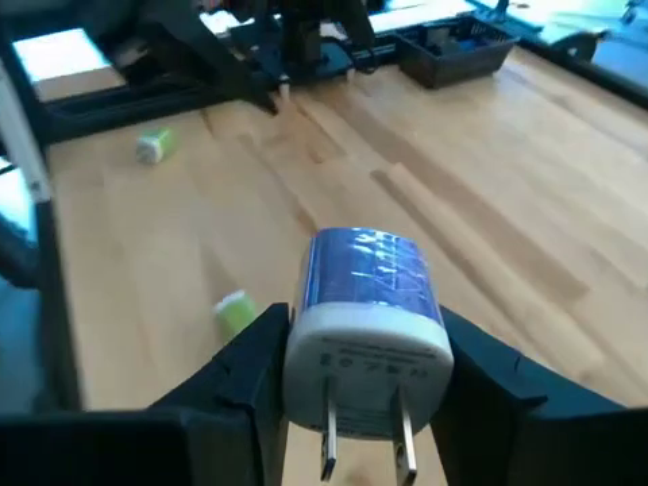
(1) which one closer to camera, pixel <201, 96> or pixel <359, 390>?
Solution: Pixel <359, 390>.
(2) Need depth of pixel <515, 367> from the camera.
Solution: 7.1 centimeters.
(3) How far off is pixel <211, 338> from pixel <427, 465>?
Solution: 18.1 centimeters.
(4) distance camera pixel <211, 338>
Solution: 34.4 centimeters.
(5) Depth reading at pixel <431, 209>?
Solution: 45.1 centimeters.
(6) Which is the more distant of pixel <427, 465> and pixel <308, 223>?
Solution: Pixel <308, 223>.
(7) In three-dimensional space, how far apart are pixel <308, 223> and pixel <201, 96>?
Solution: 27.1 centimeters.
